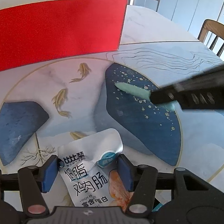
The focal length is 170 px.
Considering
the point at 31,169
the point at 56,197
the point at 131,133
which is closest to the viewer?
the point at 31,169

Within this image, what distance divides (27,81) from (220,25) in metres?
0.922

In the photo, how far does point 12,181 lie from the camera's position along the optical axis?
3.26 inches

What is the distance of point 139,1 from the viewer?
249.8 cm

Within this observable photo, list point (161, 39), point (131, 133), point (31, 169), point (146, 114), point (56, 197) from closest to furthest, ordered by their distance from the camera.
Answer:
point (31, 169) → point (56, 197) → point (131, 133) → point (146, 114) → point (161, 39)

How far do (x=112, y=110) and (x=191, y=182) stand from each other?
15.3cm

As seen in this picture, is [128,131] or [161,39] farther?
[161,39]

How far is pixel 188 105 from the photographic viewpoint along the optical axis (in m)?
0.127

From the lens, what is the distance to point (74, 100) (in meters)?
0.225

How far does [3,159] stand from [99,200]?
113 mm

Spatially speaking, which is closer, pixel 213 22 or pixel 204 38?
pixel 213 22

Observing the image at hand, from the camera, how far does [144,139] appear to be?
0.206m

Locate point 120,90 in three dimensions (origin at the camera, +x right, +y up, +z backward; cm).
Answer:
(1.2, 3.2, -25.2)

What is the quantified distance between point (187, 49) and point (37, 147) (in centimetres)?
41.2

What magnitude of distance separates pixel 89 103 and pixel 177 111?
0.131 m

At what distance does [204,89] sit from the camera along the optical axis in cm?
10.5

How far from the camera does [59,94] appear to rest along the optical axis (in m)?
0.228

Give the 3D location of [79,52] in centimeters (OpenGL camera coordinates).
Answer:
(-5.5, 10.5, -28.8)

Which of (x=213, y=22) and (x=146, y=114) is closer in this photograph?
(x=146, y=114)

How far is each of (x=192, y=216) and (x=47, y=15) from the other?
0.262 metres

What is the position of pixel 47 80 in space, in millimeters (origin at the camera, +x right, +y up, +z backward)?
(-96, 47, -241)

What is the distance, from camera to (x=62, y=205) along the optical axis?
140mm

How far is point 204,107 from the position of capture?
115mm
